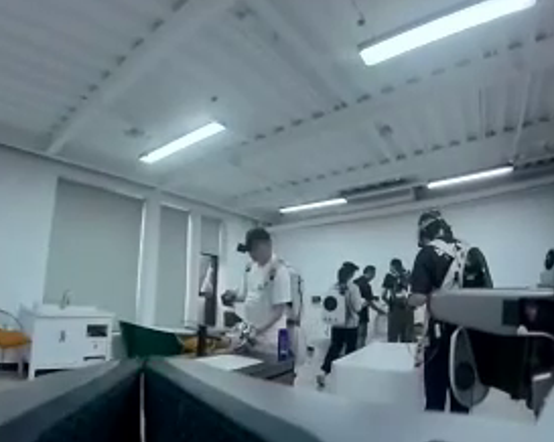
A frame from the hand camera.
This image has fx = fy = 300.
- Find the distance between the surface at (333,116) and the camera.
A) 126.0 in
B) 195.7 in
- A
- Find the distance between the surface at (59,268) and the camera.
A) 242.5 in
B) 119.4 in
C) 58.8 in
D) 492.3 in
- B
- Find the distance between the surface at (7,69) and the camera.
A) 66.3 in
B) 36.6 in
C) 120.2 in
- A
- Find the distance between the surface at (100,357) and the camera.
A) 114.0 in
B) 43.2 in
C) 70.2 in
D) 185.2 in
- A
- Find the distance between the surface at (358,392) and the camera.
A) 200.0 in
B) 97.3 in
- B
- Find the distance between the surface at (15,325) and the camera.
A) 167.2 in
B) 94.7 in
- B
